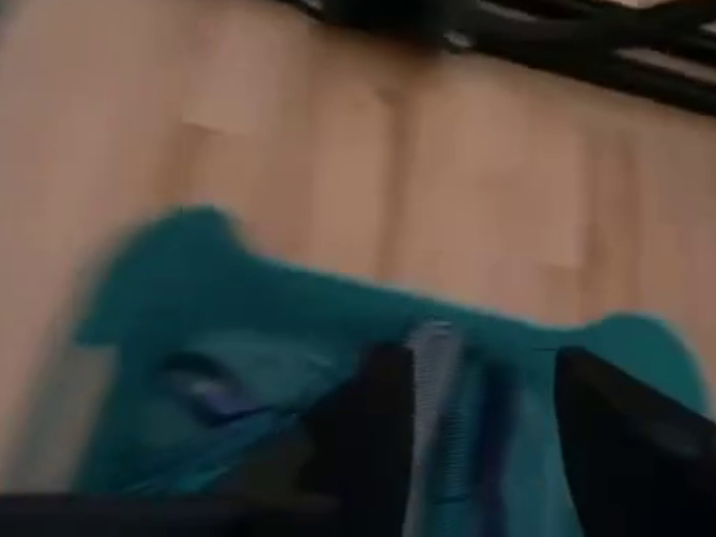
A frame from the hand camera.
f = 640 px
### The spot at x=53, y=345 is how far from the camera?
352 mm

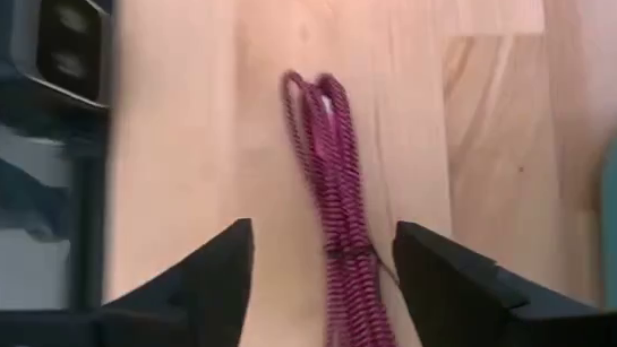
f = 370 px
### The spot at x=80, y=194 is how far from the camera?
149 mm

